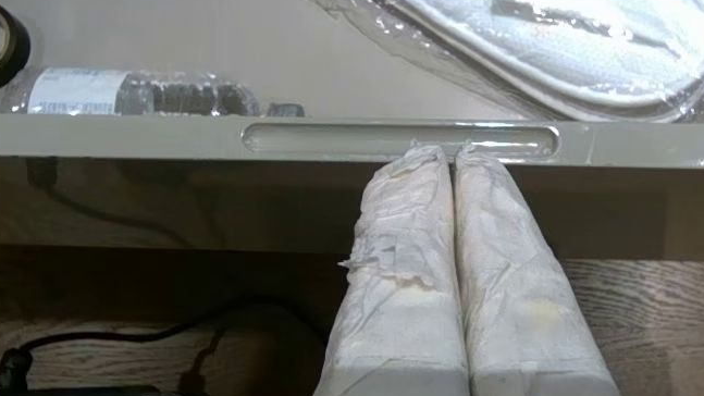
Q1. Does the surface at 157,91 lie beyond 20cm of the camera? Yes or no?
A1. yes

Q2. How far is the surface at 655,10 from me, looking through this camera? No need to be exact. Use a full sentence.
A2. The camera sees the surface at 655,10 at a depth of 43cm.

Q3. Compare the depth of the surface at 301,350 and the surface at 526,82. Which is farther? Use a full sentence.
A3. Of the surface at 301,350 and the surface at 526,82, the one farther from the camera is the surface at 301,350.

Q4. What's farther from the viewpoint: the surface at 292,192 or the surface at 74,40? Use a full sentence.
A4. Of the pair the surface at 292,192 and the surface at 74,40, the one farther out is the surface at 74,40.

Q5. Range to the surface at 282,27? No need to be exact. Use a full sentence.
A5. The surface at 282,27 sits 51cm from the camera.

